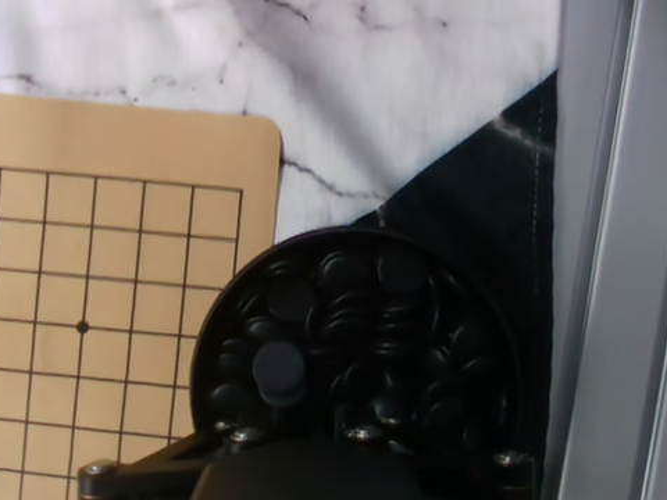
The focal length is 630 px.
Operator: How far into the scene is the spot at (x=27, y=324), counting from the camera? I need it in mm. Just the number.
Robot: 293
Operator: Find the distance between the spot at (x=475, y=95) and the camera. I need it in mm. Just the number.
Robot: 288
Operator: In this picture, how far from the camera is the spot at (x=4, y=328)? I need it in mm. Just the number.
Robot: 293
